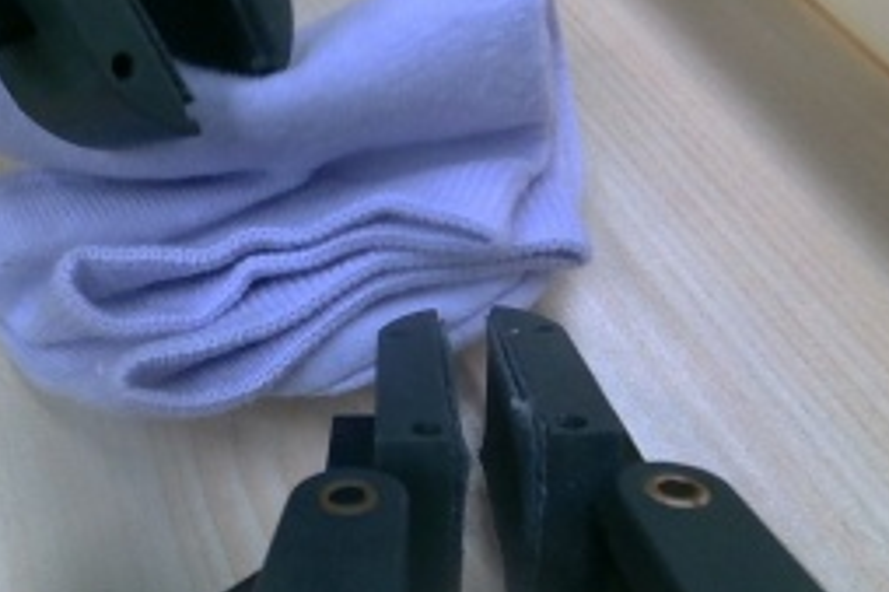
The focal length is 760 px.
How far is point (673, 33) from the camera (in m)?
0.148
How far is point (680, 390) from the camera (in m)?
0.117
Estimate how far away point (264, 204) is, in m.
0.112
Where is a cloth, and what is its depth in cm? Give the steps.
Pixel: (271, 299)
Opposite edges: (233, 75), (318, 393)
Size in the image = sqrt((318 - 233)^2 + (393 - 75)^2) = 329 px
Physical size: about 4.4 cm
Distance from the camera = focal length * physical size / size in the image = 760 * 4.4 / 329 = 10.2 cm
